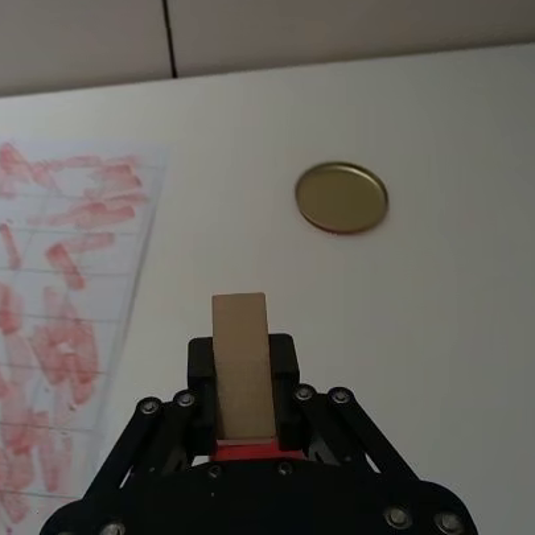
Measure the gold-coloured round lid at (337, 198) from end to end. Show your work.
Physical span ≈ 6.4 cm
Edge pixels: (296, 198), (387, 198)
Apparent span = 387 − 296 = 91 px
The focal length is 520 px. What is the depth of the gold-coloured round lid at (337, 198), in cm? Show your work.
Distance from the camera = focal length × physical span / apparent span = 520 × 6.4 / 91 = 36.6 cm
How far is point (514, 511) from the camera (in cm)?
24.1
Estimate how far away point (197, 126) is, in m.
0.421
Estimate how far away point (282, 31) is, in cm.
44.5
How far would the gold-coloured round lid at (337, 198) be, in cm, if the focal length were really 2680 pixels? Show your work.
Distance from the camera = focal length × physical span / apparent span = 2680 × 6.4 / 91 = 188.5 cm
